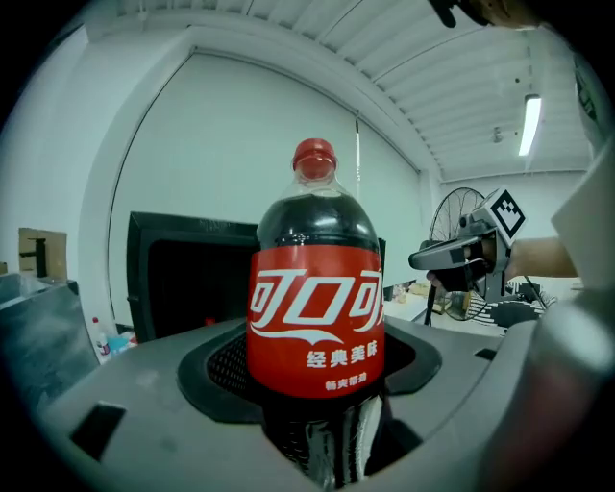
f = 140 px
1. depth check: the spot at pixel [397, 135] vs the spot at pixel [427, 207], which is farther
The spot at pixel [427, 207]
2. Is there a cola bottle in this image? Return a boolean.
True
